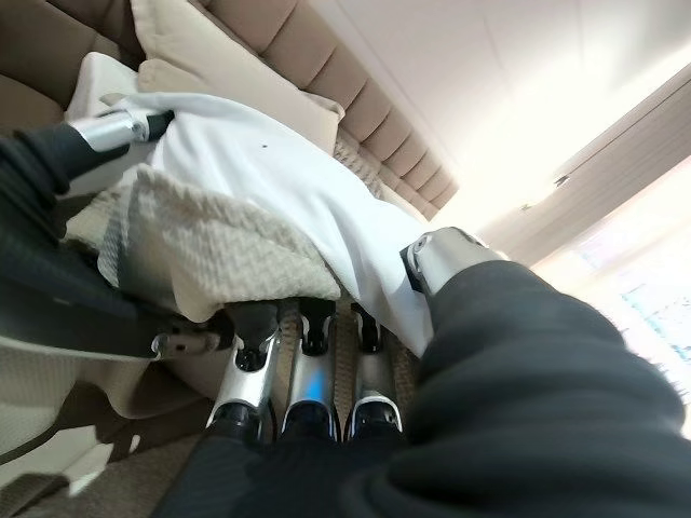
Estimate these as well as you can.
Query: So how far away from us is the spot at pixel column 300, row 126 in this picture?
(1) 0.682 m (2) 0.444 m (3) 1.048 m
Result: (3) 1.048 m
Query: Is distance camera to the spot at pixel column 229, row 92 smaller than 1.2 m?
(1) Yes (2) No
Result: (1) Yes
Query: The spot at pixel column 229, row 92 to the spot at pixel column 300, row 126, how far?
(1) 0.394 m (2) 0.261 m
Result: (2) 0.261 m
